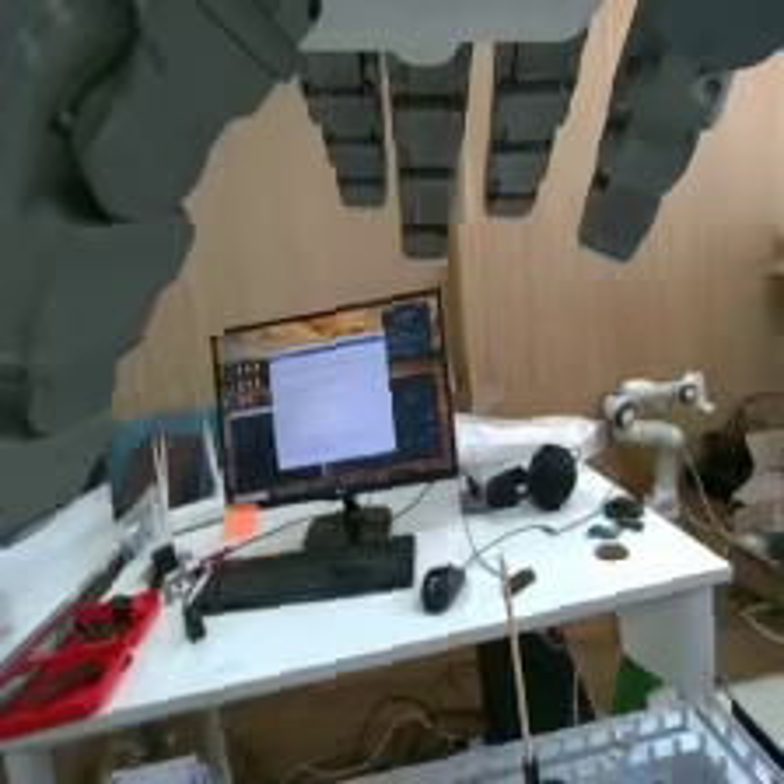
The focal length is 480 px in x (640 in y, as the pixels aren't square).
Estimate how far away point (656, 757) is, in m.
0.420
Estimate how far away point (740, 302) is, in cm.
266.3
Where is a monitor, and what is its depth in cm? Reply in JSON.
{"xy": [344, 404], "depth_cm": 106.0}
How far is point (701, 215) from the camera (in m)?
2.603
